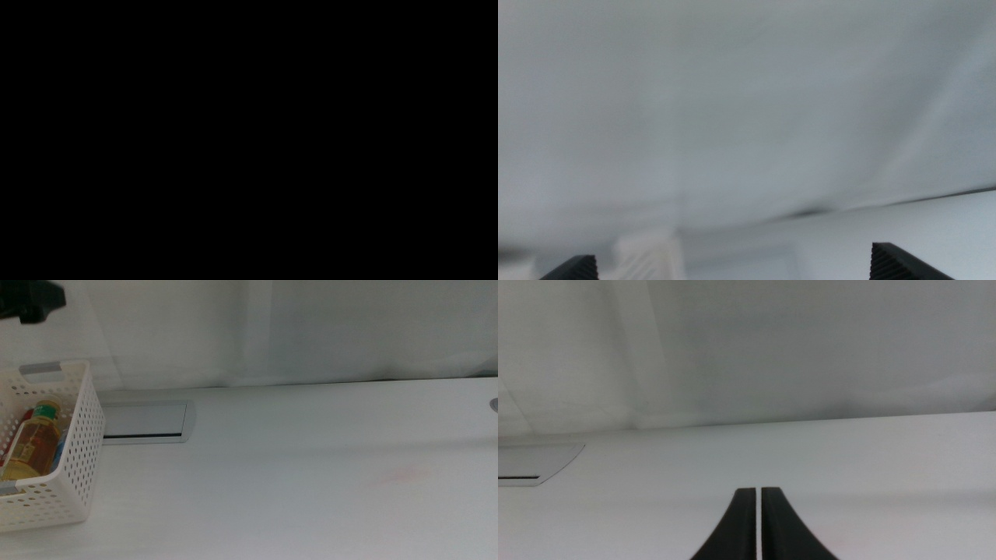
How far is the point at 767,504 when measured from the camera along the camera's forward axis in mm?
102

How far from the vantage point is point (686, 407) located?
24.63 inches

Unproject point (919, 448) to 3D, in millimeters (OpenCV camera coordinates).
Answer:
(236, 37, 469)

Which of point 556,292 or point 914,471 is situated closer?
point 914,471

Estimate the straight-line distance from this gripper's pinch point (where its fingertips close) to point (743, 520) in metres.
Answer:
0.028

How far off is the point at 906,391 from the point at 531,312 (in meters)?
0.615

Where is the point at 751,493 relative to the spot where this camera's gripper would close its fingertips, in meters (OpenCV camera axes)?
(-0.004, -0.009, -0.004)

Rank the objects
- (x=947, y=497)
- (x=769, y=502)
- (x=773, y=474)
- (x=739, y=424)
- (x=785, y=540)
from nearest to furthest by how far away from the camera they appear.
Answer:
(x=785, y=540) < (x=769, y=502) < (x=947, y=497) < (x=773, y=474) < (x=739, y=424)

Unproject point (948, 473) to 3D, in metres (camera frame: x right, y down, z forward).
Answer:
(0.243, 0.061, 0.417)

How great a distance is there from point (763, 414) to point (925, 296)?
0.294m

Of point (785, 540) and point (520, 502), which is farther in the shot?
point (520, 502)

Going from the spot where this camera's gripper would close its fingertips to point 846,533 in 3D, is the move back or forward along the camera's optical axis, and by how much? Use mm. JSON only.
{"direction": "forward", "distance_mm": 237}

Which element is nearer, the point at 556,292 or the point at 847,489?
the point at 847,489

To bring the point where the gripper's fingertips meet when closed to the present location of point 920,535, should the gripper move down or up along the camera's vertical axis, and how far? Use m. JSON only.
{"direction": "down", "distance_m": 0.077}

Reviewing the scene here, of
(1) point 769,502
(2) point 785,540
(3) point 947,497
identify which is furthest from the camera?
(3) point 947,497

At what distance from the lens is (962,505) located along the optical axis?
1.203 feet

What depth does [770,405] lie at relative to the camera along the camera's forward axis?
0.599 m

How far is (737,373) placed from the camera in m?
0.575

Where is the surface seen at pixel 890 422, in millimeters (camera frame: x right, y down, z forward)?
(229, 2, 542)

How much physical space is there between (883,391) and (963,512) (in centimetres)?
24.7

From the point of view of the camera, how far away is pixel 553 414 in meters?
0.674

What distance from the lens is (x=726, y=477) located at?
1.574 feet

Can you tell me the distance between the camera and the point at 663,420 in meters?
0.647

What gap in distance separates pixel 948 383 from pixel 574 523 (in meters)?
0.563

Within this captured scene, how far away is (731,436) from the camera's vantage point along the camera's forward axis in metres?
0.581

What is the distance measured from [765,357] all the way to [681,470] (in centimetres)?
21.6

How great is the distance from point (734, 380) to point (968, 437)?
1.142 ft
